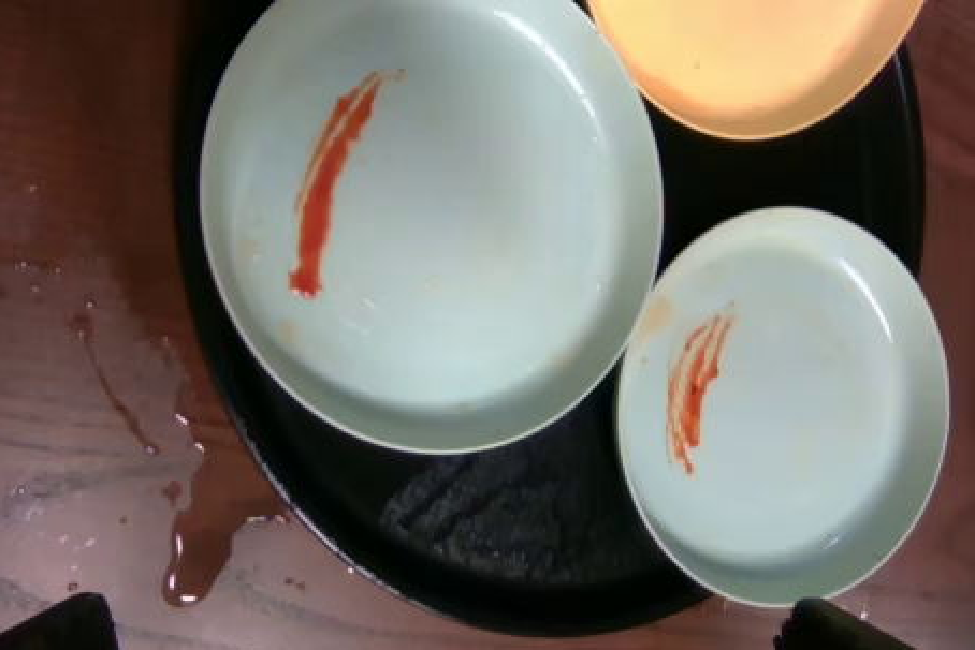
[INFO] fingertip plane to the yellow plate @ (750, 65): 27.3 centimetres
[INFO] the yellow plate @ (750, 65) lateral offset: right: 13.6 centimetres
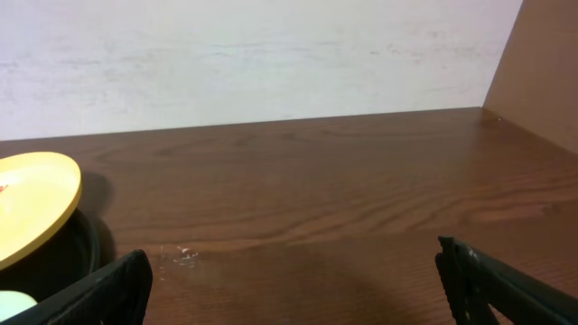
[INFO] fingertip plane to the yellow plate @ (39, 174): 27.1 centimetres
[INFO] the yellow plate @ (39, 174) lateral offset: left: 33.2 centimetres
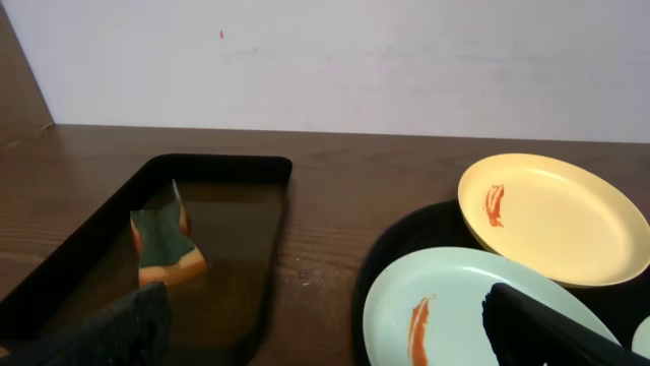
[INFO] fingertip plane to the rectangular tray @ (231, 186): 32.2 centimetres
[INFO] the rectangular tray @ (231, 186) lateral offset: left: 12.9 centimetres
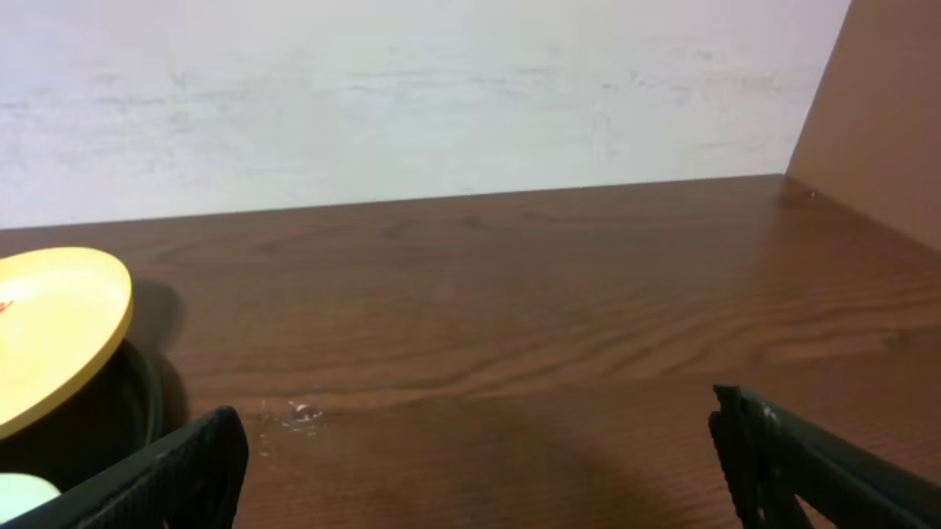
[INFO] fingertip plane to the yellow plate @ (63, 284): 27.1 centimetres
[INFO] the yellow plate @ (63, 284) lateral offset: left: 33.2 centimetres
